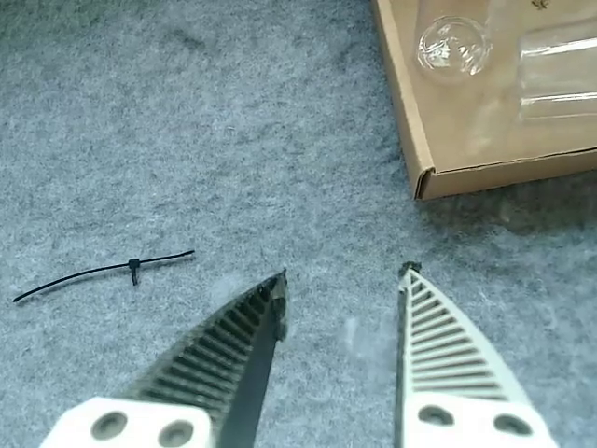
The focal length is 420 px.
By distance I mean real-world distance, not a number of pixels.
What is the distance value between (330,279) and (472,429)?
0.134 metres

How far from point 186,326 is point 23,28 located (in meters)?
0.235

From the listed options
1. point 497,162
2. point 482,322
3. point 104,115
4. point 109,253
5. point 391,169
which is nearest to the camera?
point 497,162

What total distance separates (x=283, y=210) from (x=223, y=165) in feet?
0.141

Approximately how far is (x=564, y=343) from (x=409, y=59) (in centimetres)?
15.3

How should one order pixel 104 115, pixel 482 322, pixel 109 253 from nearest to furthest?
pixel 482 322, pixel 109 253, pixel 104 115

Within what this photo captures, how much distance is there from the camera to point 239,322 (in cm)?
11.0

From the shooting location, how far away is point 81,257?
9.22 inches

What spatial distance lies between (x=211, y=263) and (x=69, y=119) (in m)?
0.132

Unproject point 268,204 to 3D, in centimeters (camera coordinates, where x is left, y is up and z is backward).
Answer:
(1.6, 1.0, -21.9)

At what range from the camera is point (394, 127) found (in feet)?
0.704

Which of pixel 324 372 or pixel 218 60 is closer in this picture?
pixel 324 372

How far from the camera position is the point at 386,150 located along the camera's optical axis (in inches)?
8.37

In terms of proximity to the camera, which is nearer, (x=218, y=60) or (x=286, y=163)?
(x=286, y=163)

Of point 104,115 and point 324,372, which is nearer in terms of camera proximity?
point 324,372

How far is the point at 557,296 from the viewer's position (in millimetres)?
183

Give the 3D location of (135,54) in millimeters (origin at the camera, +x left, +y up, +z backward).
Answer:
(100, 103, -258)

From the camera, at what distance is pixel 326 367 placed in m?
0.196

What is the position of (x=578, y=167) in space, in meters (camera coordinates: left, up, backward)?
(-0.120, 0.024, -0.181)

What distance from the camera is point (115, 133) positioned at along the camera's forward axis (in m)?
0.248

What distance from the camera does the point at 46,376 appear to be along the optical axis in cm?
22.3

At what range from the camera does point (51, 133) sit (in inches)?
10.14
